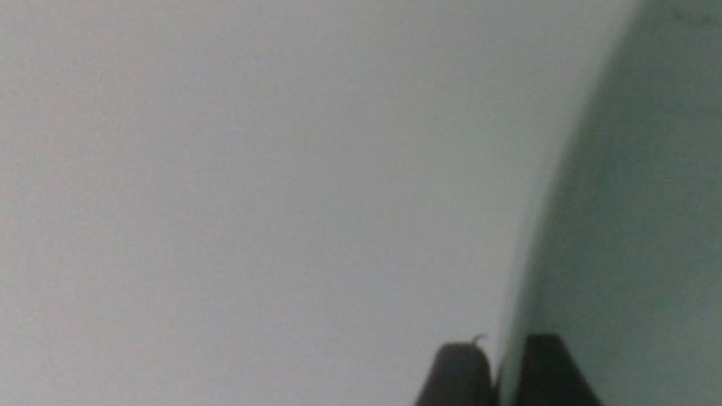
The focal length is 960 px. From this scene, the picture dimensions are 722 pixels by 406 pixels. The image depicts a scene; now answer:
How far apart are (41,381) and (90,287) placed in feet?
0.075

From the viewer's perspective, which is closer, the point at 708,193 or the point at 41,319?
the point at 708,193

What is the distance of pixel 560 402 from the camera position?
0.096m

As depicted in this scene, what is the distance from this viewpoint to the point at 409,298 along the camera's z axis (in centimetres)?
20.4

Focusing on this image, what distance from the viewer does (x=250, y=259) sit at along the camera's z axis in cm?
20.4

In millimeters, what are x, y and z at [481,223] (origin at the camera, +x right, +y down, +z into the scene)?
(25, 4, 200)

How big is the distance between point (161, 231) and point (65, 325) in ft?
0.091

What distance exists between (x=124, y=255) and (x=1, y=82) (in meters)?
0.040

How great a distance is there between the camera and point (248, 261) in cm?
20.4

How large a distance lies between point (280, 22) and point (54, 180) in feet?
0.177

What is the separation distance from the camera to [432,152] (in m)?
0.197

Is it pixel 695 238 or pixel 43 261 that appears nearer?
pixel 695 238

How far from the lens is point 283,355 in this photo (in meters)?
0.208

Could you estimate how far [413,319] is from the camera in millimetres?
205

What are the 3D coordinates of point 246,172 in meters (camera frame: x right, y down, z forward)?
(-0.023, -0.006, 0.198)

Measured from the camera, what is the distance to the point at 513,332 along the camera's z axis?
0.153 meters

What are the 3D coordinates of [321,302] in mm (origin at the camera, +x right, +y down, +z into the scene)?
(-8, 21, 204)

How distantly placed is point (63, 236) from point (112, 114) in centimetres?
2.7

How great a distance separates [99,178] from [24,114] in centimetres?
1.8

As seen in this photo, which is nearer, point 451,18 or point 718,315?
point 718,315

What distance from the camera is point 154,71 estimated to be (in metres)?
0.192
